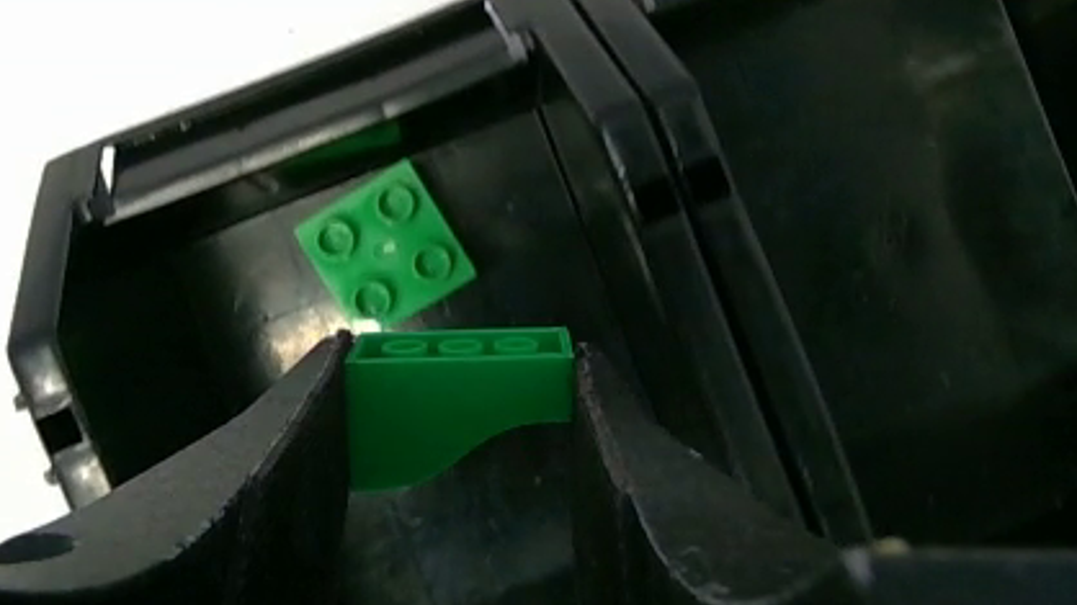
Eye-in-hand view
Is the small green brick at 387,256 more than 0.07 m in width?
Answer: No.
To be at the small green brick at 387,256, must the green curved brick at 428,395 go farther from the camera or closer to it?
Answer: Farther.
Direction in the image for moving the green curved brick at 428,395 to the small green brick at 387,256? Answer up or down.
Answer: Up.
